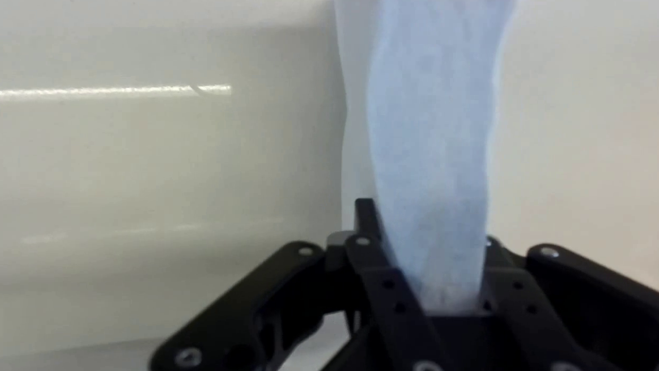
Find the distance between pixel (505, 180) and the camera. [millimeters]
253 millimeters
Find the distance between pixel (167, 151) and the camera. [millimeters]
207 millimeters
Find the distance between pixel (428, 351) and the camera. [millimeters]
73 millimeters
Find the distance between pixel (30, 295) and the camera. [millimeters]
224 millimeters
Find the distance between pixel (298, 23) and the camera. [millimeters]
194 millimeters
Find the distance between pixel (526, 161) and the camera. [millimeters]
250 millimeters
